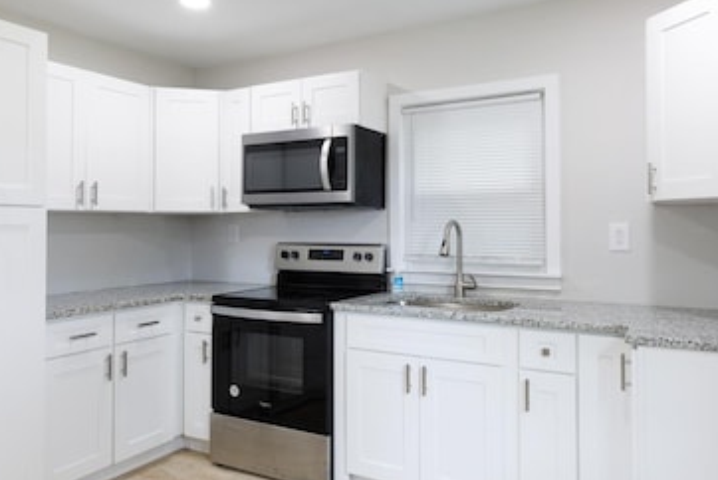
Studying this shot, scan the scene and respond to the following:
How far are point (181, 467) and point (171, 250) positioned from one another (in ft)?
4.90

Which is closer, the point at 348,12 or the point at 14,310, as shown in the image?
the point at 14,310

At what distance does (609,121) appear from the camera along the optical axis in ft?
8.97

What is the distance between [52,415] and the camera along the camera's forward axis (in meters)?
2.69

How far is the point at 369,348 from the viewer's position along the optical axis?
2.72m

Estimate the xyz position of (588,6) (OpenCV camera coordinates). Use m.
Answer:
(1.14, -1.16, 2.77)

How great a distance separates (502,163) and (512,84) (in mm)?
417

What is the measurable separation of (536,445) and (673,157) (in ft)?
4.10

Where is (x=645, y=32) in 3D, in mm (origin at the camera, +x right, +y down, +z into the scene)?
(1231, -891, 2392)

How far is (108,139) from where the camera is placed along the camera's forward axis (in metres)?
3.21

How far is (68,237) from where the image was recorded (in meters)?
3.33

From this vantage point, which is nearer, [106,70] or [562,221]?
[562,221]

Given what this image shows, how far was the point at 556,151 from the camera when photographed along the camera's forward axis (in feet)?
9.36

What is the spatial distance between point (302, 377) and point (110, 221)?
1.67 m

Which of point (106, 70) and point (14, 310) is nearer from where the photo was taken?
point (14, 310)

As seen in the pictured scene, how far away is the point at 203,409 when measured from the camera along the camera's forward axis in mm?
3271

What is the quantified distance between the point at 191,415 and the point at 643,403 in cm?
241

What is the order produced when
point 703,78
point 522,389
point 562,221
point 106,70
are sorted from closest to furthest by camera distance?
point 703,78 → point 522,389 → point 562,221 → point 106,70

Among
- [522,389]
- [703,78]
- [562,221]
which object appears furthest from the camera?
[562,221]

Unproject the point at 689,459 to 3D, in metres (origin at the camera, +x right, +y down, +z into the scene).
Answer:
(1.06, 0.70, 1.84)

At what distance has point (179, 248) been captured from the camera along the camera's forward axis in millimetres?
4095

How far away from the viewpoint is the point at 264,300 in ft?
9.78

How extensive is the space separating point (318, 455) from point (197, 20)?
94.9 inches
